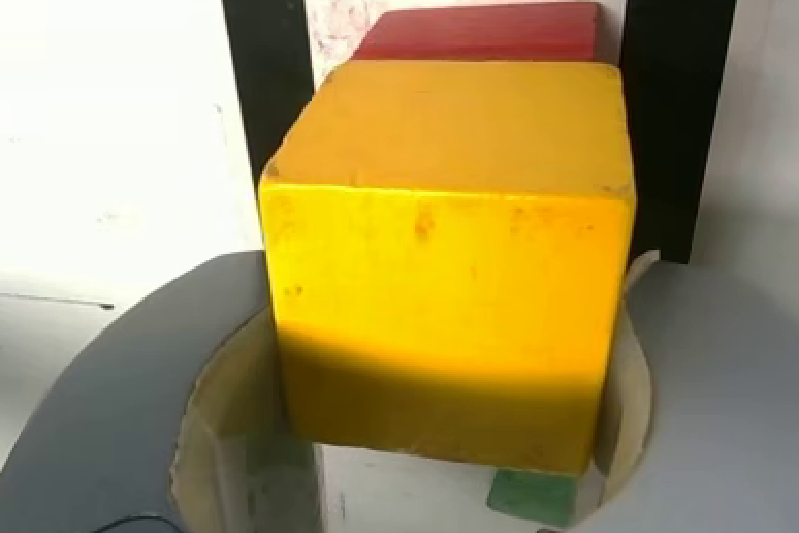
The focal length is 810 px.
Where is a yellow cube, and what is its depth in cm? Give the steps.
Position in the image: (449, 259)
Opposite edges: (261, 213), (624, 268)
Size in the image = √((624 - 261)² + (268 - 213)²) = 367 px
Physical size ≈ 4.1 cm
Depth = focal length × physical size / size in the image = 810 × 4.1 / 367 = 9.0 cm
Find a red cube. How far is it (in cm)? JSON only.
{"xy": [482, 29], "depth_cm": 14.1}
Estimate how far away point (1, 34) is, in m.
0.19
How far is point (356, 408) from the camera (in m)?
0.11
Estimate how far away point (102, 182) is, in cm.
20.6
